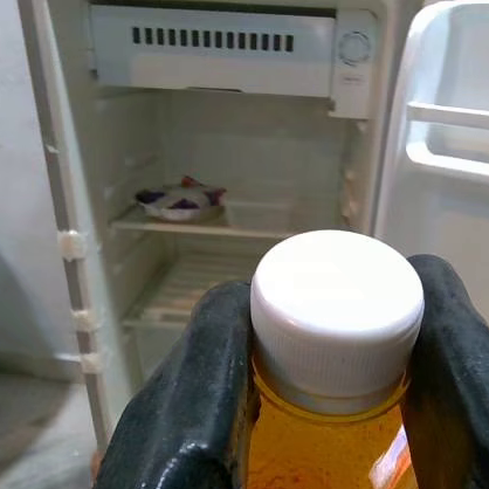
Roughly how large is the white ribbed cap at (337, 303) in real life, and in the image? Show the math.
Actual size ≈ 3.2 cm
Edge pixels: (337, 231), (337, 413)
Size in the image = 413 - 231 = 182 px
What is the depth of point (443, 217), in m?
0.478
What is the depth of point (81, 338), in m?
0.730
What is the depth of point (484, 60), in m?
0.442
